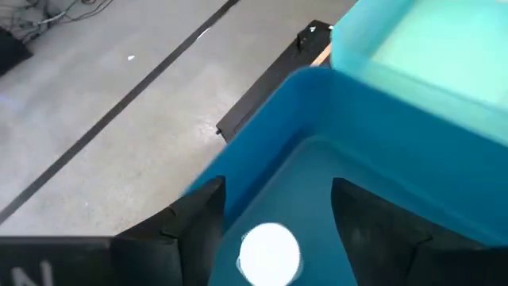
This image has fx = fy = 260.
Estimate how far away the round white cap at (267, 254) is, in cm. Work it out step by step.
Real size ~ 2.6 cm
Edges: (239, 254), (300, 254)
Apparent size = 300 - 239 = 61 px
Distance = focal length * real size / apparent size = 260 * 2.6 / 61 = 11.1 cm
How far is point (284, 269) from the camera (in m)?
0.107
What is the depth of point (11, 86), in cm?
188.0
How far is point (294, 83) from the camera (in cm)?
14.9
